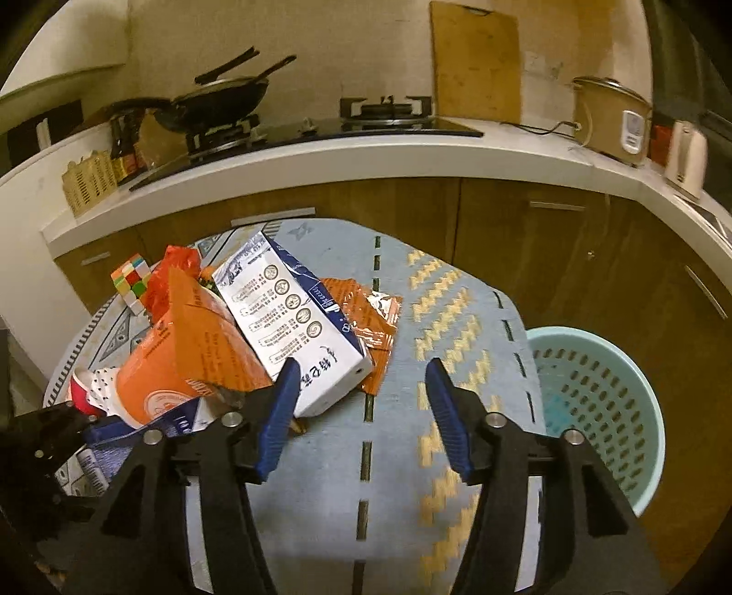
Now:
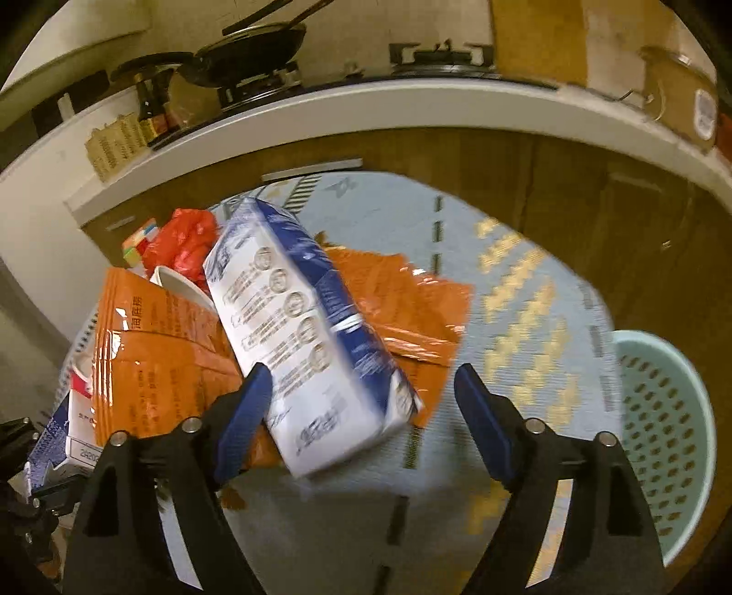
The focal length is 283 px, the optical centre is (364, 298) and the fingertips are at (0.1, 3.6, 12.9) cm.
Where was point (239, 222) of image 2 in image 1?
[253, 246]
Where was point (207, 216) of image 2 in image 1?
[194, 253]
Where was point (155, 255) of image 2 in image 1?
[158, 281]
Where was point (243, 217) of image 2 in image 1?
[257, 244]
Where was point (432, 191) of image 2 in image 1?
[372, 232]
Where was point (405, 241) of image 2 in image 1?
[353, 271]
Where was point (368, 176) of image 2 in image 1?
[321, 222]
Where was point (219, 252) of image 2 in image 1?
[231, 266]
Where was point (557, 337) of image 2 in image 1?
[470, 327]
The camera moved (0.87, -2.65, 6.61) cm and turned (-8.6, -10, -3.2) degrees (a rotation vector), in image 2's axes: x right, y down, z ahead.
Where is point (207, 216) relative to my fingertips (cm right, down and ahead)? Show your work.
In image 1: (194, 253)
Lens distortion: too large to triangulate
Depth by eye: about 22.6 cm
Right of the camera: about -14.7 cm
Down from the camera: about -7.6 cm
Offset = (right, down, depth) - fingertips = (-14.7, -7.6, 22.6) - (0.1, 3.6, 12.9) = (-14.8, -11.2, 9.7) cm
If I closed now, would that point be between the fingertips? no
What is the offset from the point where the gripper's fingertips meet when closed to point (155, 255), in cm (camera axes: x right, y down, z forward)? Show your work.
In image 1: (158, 281)
Lens distortion: large, but it has little effect on this depth
Without the rotation = (158, 281) rotated by (8.6, 10, 3.2) degrees = (224, 232)
Disparity in x = 224 - 155 = 69 px
Pixels from centre = 224 - 364 = -140 px
Depth = (focal length * move right - pixels from centre * move ahead) / disparity = (283 * 0.87 - (-140) * 6.61) / 69 = (246.21 - (-925.4)) / 69 = 1171.61 / 69 = 17.0 cm
Right of the camera: about -15.9 cm
Down from the camera: about -3.3 cm
Offset = (right, down, depth) - fingertips = (-15.9, -3.3, 17.0) - (0.1, 3.6, 12.9) = (-16.0, -6.9, 4.1) cm
If I closed now, would that point be between the fingertips? no
